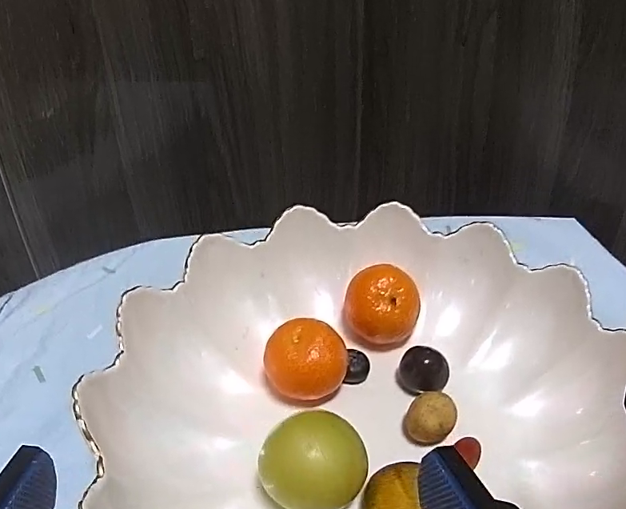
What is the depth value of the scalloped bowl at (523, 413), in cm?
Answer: about 25.7 centimeters
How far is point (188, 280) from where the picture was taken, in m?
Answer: about 0.266 meters
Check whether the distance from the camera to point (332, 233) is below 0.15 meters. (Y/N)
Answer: N
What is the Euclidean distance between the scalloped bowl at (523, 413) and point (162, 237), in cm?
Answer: about 37.9 centimeters
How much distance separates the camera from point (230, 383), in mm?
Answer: about 263 millimeters
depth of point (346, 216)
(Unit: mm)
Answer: about 717 millimeters
